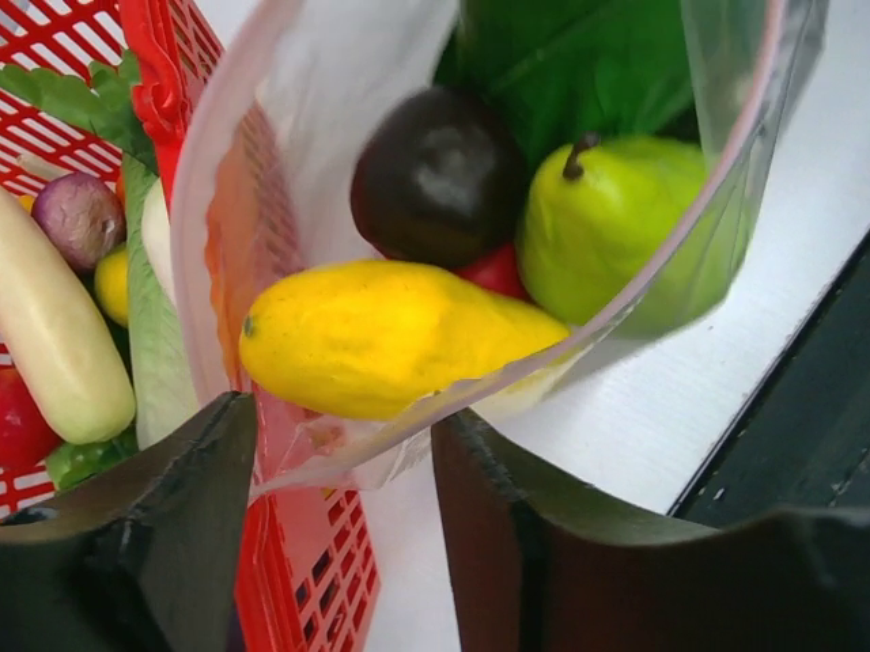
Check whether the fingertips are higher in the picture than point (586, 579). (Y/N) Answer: Y.
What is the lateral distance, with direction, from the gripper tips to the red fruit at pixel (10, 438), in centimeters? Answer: 23.2 cm to the left.
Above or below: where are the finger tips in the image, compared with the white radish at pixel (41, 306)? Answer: Below.
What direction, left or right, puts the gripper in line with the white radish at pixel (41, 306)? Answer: Left.
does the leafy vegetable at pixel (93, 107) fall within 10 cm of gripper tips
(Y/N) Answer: N.
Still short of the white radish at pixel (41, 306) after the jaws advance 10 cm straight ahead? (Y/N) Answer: Y.
